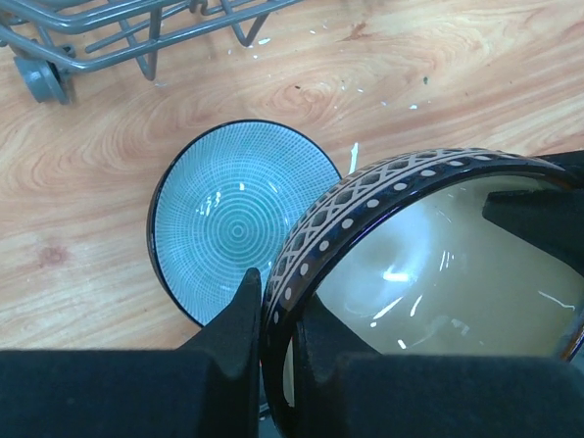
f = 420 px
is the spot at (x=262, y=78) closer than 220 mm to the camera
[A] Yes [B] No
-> [B] No
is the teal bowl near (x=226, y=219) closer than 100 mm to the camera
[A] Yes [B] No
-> [B] No
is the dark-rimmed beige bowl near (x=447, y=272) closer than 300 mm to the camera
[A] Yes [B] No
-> [A] Yes
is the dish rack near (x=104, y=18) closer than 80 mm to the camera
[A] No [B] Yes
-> [A] No
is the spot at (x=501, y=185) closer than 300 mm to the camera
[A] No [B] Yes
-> [B] Yes
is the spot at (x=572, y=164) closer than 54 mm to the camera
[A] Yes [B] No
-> [B] No
